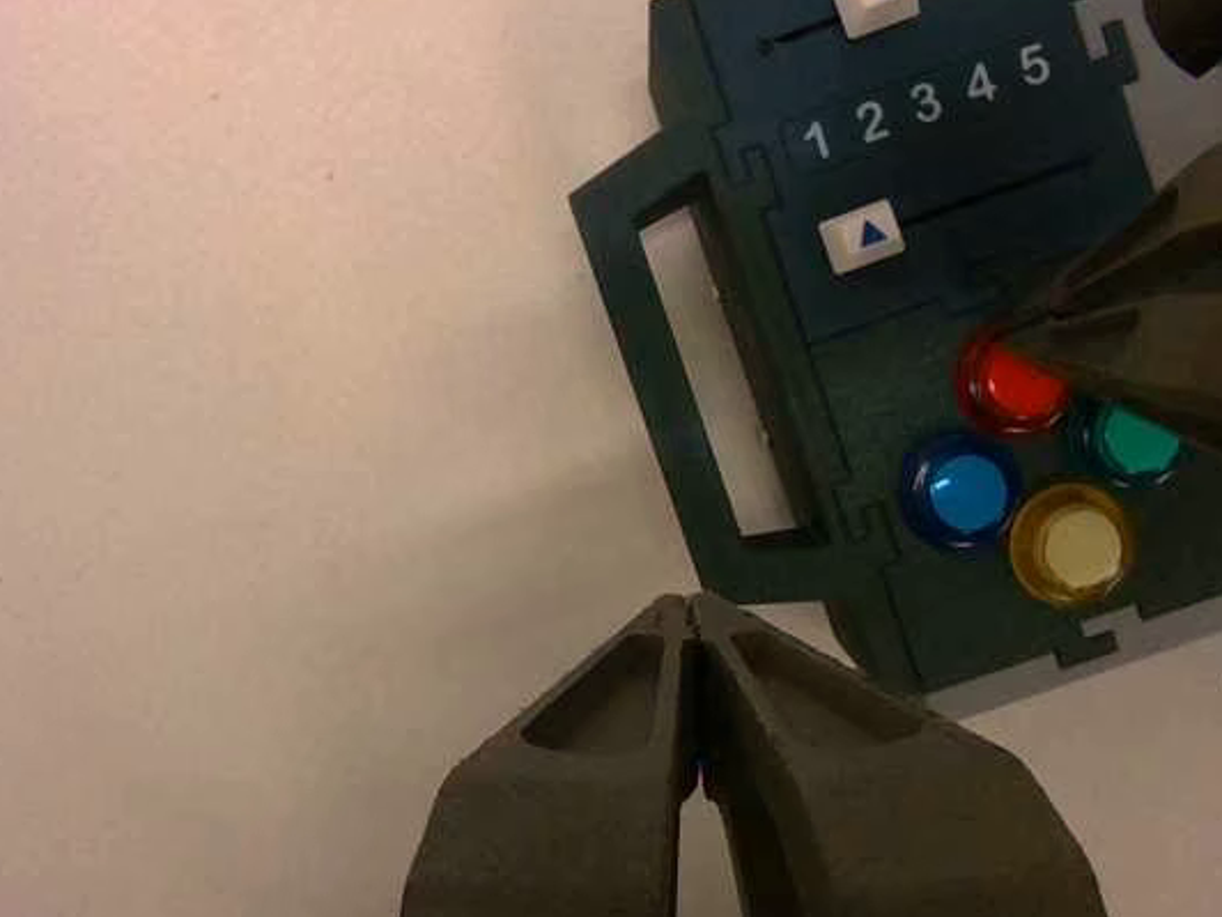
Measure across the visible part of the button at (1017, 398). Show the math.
True size ≈ 2.9 cm
Edge pixels: (959, 368), (1058, 420)
Size in the image = sqrt((1058 - 959)^2 + (420 - 368)^2) = 112 px
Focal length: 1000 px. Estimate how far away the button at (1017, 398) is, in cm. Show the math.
Distance from the camera = focal length * true size / size in the image = 1000 * 2.9 / 112 = 25.9 cm
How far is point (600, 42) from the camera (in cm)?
33.9
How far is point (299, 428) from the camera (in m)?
0.351
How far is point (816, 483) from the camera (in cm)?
26.5
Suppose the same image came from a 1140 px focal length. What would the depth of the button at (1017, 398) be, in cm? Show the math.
Distance from the camera = focal length * true size / size in the image = 1140 * 2.9 / 112 = 29.5 cm
